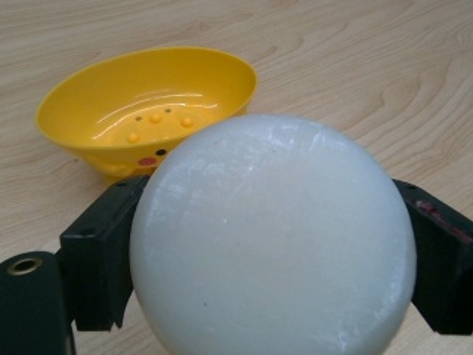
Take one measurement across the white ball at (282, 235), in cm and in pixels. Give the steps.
Real size ≈ 6.4 cm
Edges: (132, 235), (411, 235)
Apparent size = 411 - 132 = 279 px
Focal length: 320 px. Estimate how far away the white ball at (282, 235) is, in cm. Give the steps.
Distance = focal length · real size / apparent size = 320 · 6.4 / 279 = 7.3 cm
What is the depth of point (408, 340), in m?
0.173
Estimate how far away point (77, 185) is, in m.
0.208
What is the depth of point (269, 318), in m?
0.063
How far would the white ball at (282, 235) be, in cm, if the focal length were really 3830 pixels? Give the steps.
Distance = focal length · real size / apparent size = 3830 · 6.4 / 279 = 87.9 cm
